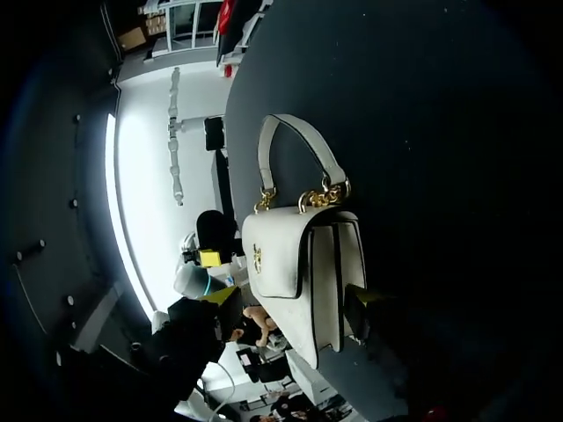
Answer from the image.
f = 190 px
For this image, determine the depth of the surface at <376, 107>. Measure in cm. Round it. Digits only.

9

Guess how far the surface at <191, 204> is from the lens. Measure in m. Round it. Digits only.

2.54

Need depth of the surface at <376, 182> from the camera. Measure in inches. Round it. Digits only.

4

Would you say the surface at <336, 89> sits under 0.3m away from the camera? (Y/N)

Y

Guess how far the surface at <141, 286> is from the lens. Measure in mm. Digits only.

2164

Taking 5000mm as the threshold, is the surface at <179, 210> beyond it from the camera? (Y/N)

N

